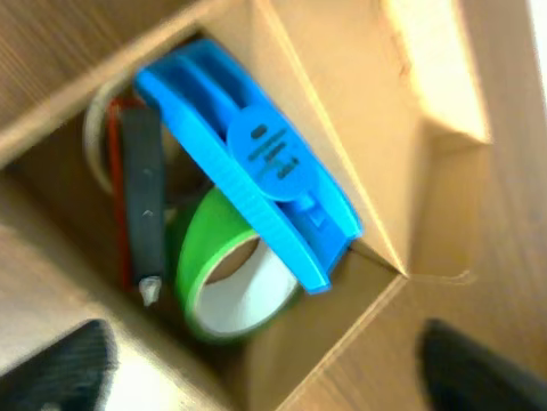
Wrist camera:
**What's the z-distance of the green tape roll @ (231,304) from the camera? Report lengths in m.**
About 0.263 m from the camera.

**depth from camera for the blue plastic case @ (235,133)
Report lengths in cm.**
About 18.6 cm.

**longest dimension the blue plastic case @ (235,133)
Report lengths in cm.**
Probably 14.7 cm.

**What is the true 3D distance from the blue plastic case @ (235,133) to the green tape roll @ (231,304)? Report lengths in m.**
roughly 0.132 m

